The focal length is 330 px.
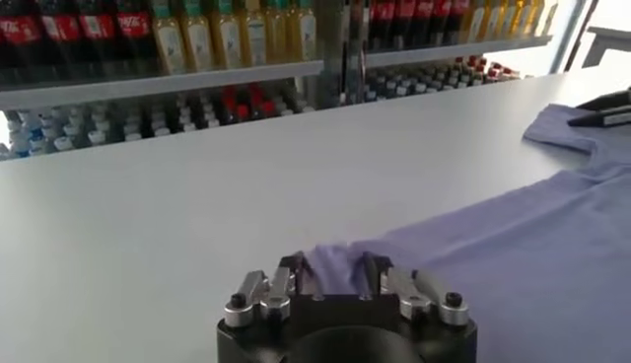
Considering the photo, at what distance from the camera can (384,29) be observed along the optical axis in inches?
39.14

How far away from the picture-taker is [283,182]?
311mm

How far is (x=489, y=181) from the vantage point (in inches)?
12.50

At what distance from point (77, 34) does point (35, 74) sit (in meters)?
0.14

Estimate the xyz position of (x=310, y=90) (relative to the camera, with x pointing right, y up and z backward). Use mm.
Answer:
(-20, 348, -1174)

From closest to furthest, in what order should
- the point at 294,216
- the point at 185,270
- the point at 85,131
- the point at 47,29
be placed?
the point at 185,270 → the point at 294,216 → the point at 47,29 → the point at 85,131

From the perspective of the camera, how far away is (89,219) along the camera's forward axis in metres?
0.27

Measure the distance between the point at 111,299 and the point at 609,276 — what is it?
1.100 ft

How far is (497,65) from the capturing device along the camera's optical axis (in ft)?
4.30

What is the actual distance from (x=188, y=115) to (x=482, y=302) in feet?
3.12

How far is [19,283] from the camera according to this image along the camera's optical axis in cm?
21.5

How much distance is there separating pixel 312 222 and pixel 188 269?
0.10 meters

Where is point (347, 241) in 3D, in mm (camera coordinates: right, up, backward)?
(24, -42, -250)

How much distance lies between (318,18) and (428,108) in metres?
0.59

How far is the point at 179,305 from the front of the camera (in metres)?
0.20

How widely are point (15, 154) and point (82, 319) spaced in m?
0.88

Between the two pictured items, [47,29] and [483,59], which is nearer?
[47,29]

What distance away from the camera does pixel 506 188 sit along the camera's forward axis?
1.013ft

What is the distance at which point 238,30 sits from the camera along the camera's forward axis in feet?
2.74

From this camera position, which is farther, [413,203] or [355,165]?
[355,165]

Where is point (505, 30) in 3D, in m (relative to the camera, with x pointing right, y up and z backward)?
(0.687, 0.567, -1.168)

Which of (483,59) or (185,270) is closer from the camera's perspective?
(185,270)

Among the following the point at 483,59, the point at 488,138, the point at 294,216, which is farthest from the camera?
the point at 483,59
